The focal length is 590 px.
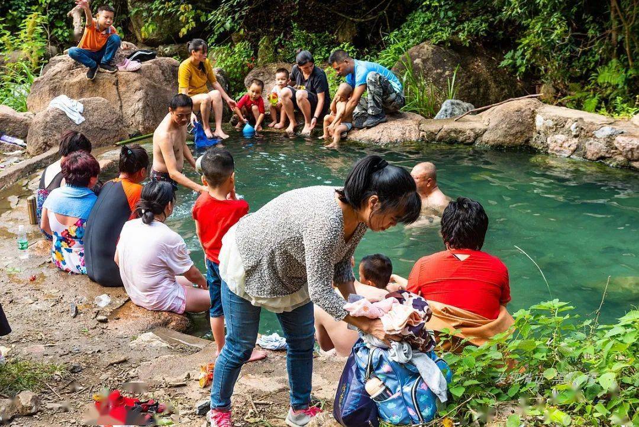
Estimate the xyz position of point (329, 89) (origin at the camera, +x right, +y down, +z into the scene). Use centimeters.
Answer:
(21, -261, 1235)

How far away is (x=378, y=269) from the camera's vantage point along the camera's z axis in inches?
167

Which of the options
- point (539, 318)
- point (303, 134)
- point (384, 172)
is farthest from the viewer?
point (303, 134)

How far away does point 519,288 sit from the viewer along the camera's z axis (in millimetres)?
5402

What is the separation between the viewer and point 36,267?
18.2ft

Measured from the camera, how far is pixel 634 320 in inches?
115

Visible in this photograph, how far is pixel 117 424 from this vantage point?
2.98 meters

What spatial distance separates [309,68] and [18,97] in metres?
6.10

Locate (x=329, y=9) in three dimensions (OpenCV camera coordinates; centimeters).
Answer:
(26, -507, 1463)

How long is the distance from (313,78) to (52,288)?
7.38 m

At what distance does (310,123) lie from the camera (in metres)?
11.3

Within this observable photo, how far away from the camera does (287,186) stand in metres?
8.23

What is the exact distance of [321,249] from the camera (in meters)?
2.49

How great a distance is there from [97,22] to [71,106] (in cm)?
196

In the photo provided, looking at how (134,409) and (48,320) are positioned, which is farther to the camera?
(48,320)

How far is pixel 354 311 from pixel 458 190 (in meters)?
5.75

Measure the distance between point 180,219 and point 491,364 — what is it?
4923mm

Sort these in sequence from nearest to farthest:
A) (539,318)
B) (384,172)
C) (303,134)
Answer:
1. (384,172)
2. (539,318)
3. (303,134)

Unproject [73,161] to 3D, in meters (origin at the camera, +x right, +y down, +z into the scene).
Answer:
(-2.14, -0.45, 5.11)

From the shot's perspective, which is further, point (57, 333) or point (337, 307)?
point (57, 333)

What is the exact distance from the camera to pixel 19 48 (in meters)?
15.2

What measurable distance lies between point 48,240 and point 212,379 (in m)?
3.21

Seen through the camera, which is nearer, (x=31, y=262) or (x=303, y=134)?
(x=31, y=262)
